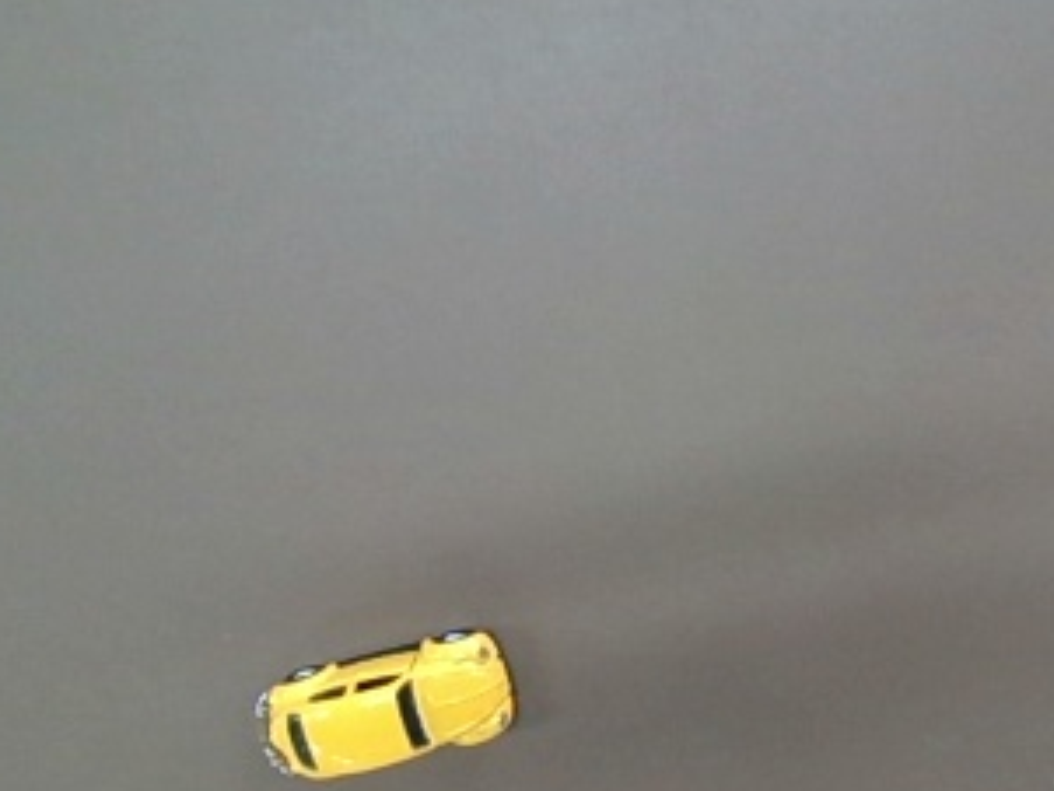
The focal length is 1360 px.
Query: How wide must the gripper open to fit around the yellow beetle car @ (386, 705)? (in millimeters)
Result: Around 46 mm, I'd say.
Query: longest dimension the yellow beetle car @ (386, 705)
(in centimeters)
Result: Around 10.7 cm long.
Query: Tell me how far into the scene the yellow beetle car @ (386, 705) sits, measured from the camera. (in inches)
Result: The camera is 22.4 in from the yellow beetle car @ (386, 705).
